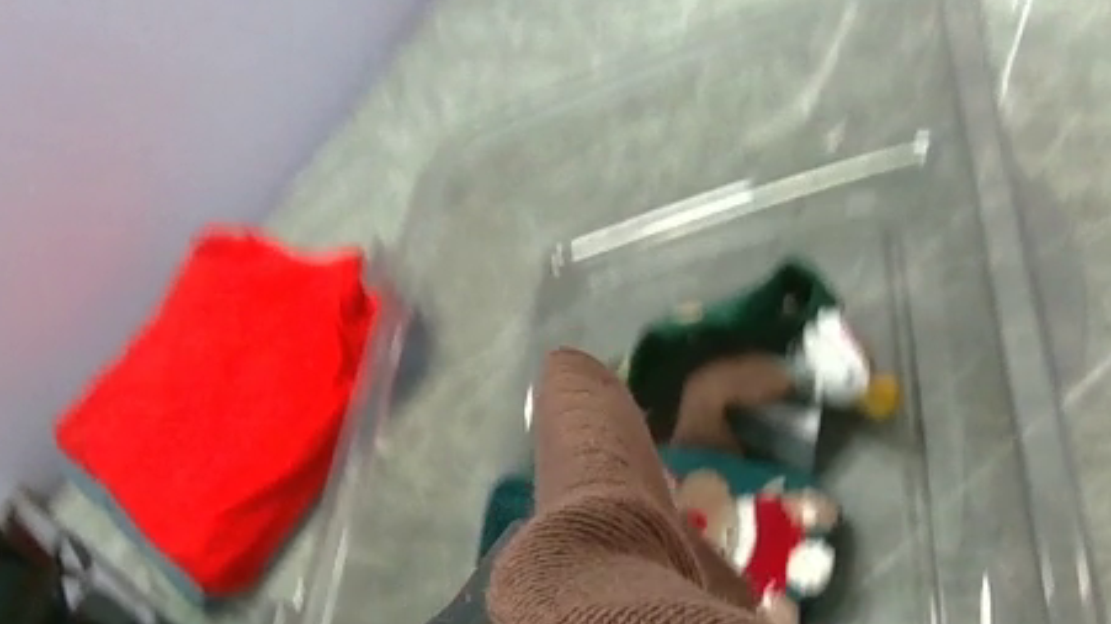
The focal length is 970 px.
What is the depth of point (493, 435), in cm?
55.2
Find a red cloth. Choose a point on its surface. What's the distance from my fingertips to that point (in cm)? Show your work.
Where the fingertips would meet: at (553, 545), depth: about 14.9 cm
Red cloth: at (205, 430), depth: about 62.5 cm
Forward = object depth - fingertip depth = 62.5 - 14.9 = 47.6 cm
Right of the fingertips: about -24.2 cm
Down from the fingertips: about -1.5 cm
Straight-line distance = sqrt(forward^2 + right^2 + down^2) = sqrt(47.6^2 + (-24.2)^2 + (-1.5)^2) = 53.4 cm
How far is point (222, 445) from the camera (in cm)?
60.8
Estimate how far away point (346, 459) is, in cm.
45.6
